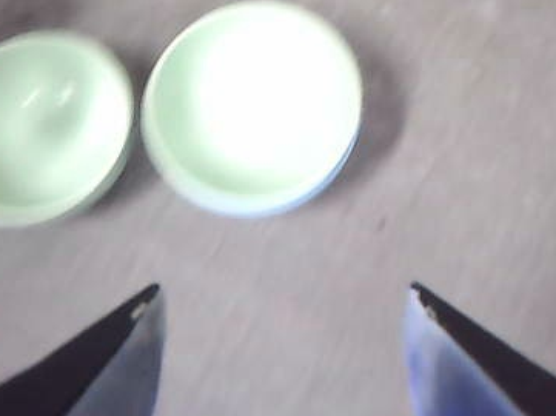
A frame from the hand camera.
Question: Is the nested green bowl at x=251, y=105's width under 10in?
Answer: yes

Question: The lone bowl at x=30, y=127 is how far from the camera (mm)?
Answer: 518mm

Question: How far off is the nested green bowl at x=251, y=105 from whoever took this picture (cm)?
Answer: 50.1cm

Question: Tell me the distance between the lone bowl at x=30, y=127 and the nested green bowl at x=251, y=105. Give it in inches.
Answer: 6.6in

